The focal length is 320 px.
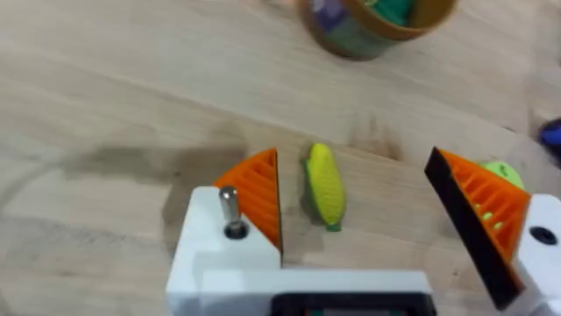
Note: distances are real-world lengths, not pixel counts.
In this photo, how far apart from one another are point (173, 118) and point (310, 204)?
0.171 meters

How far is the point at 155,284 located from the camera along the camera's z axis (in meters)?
0.292

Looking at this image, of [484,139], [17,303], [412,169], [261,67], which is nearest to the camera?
[17,303]

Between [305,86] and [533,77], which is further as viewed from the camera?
[533,77]

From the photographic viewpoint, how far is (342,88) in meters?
0.389

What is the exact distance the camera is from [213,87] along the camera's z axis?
0.337 metres

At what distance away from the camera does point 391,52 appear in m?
0.422

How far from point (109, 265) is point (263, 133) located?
0.630ft

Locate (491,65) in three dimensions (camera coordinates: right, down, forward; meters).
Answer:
(0.321, -0.144, 0.479)

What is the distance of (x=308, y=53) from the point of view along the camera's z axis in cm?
38.0

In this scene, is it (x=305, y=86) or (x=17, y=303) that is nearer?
(x=17, y=303)

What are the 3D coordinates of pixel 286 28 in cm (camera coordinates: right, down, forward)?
(1.0, -15.6, 37.5)

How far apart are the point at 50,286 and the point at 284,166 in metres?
0.235

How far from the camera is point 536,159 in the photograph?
0.483 meters

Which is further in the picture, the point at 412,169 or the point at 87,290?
the point at 412,169

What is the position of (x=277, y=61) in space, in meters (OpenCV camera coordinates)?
(-0.001, -0.114, 0.366)

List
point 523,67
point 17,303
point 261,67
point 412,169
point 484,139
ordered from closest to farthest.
point 17,303 → point 261,67 → point 412,169 → point 484,139 → point 523,67

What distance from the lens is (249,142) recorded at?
34.0cm

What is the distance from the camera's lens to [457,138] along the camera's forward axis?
1.433 feet

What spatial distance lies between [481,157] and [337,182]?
9.77 inches

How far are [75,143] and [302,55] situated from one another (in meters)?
0.254

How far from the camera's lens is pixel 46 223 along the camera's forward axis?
27.2 centimetres

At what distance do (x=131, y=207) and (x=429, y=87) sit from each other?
1.293 ft
